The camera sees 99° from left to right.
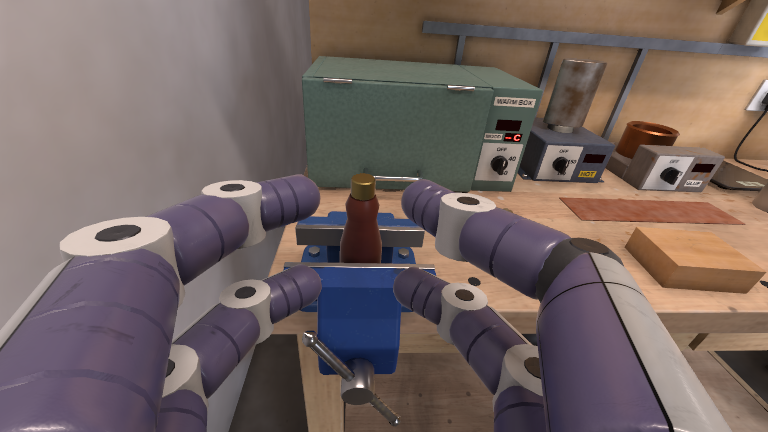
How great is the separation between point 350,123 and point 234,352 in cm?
52.1

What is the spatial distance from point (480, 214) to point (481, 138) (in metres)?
0.546

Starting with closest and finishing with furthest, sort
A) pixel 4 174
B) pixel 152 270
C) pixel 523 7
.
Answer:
pixel 152 270 → pixel 4 174 → pixel 523 7

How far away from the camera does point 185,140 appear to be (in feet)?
2.512

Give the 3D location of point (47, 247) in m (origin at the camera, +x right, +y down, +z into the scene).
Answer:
(-0.443, 0.041, 0.431)

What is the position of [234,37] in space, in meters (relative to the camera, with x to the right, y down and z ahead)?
(-0.476, -0.568, 1.043)

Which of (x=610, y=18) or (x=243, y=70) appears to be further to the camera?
(x=243, y=70)

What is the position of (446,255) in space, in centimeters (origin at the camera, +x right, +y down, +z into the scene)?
(3.0, 1.9, 15.6)

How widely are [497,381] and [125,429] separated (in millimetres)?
136

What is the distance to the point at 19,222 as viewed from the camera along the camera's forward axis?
39.5 centimetres

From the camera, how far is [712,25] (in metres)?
0.829

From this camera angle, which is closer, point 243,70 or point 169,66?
point 169,66

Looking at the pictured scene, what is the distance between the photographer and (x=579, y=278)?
0.095 meters

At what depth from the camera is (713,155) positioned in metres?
0.751

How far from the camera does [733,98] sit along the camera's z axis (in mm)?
935

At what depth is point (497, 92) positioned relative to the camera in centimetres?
61.6

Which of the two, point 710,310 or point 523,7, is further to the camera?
point 523,7

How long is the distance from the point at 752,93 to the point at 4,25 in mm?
1585

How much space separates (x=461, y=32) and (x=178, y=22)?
0.647m

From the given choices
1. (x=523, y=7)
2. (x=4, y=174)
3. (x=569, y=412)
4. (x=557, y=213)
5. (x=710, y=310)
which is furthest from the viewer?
(x=523, y=7)

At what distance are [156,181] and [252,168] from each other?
605 millimetres

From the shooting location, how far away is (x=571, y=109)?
2.542 feet

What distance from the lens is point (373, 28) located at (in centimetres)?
79.3
